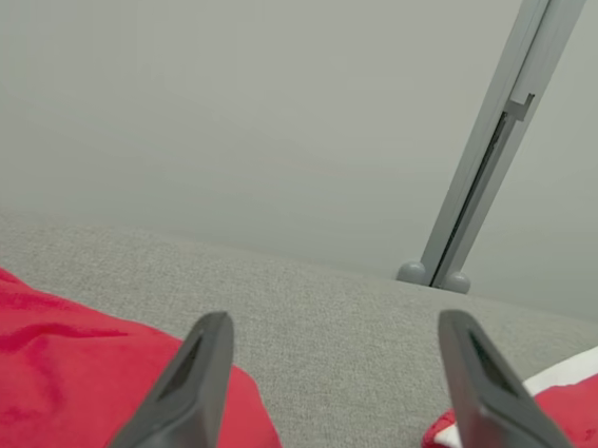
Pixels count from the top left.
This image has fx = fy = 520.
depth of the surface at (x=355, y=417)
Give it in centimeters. 24.1 cm
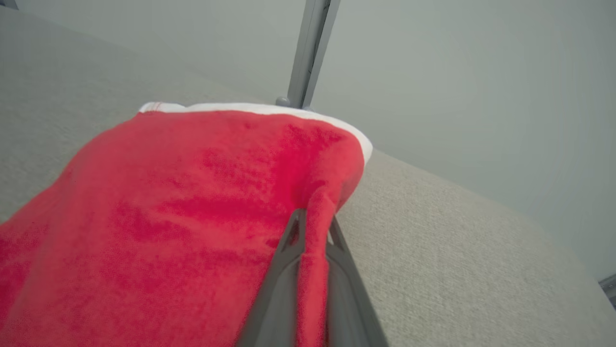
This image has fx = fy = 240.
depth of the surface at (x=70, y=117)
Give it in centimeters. 16.9 cm
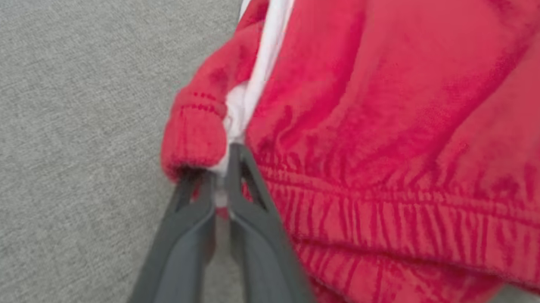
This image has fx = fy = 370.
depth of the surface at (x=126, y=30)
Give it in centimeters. 17.4 cm
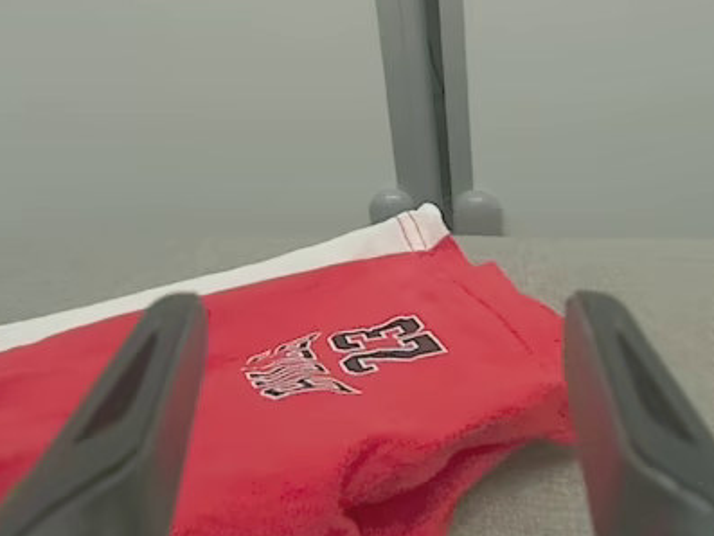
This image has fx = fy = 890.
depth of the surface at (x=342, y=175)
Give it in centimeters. 73.9 cm
